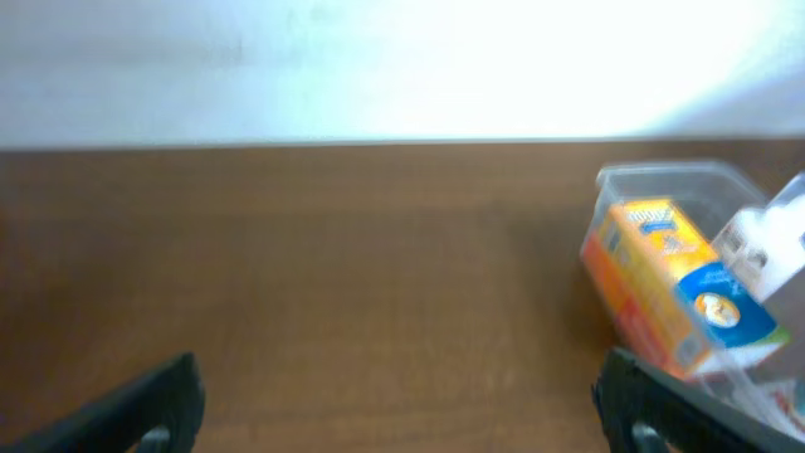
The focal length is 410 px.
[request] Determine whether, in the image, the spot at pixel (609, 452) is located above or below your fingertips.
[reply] below
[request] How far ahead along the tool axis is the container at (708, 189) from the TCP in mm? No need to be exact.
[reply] 297 mm
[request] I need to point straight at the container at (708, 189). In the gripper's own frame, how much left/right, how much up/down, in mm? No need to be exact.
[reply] 296 mm to the right / 67 mm down
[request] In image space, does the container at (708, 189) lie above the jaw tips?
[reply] yes
